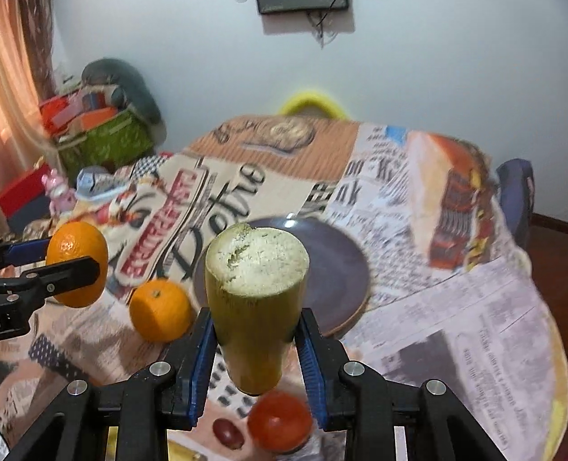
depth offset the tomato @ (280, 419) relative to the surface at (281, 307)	7cm
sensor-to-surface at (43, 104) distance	115cm
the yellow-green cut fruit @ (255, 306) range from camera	8cm
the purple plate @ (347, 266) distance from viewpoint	31cm
